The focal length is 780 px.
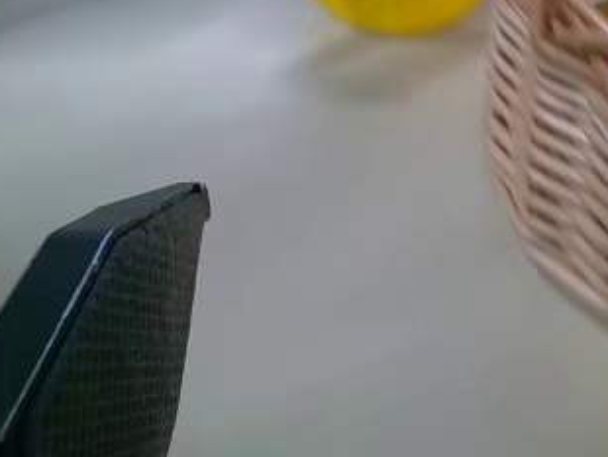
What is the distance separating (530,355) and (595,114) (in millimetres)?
80

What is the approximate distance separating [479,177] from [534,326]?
6.5 centimetres

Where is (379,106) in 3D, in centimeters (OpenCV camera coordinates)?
(3.0, -4.9, 30.5)

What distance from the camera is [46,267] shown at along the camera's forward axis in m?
0.076

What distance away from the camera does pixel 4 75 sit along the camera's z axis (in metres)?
0.355

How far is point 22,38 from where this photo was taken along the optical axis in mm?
371

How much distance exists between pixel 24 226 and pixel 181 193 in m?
0.212

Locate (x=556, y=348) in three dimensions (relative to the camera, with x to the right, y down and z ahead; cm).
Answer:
(7.5, 3.6, 22.7)

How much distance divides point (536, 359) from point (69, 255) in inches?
7.02

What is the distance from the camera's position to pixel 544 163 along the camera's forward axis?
0.211 meters

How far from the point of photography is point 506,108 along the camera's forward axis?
230 mm

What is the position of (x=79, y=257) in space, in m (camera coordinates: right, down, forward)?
(-0.021, 0.003, 0.076)

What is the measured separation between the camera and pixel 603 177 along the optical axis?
190 millimetres

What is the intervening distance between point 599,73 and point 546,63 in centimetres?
1.9

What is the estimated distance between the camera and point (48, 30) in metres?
0.371

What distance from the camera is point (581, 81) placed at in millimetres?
178

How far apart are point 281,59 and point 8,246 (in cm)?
13.0

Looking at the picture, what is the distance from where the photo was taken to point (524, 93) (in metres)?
0.209
